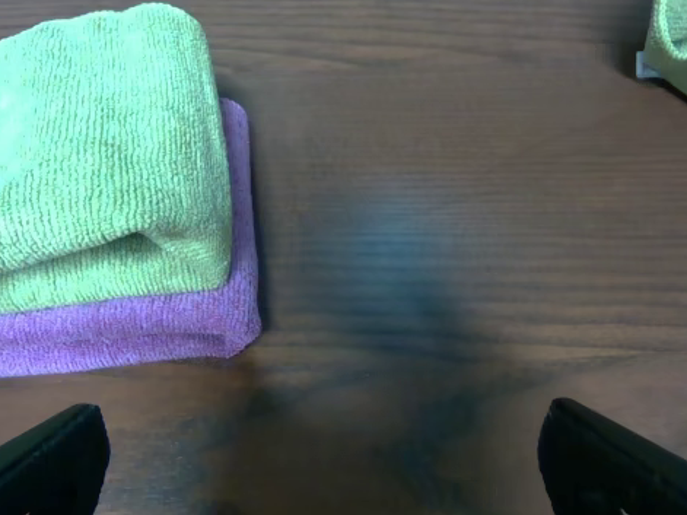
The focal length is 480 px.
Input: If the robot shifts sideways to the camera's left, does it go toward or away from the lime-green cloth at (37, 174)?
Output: toward
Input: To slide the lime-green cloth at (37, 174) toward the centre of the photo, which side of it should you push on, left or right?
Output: left
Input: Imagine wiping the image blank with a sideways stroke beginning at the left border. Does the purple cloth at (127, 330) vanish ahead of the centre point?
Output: yes
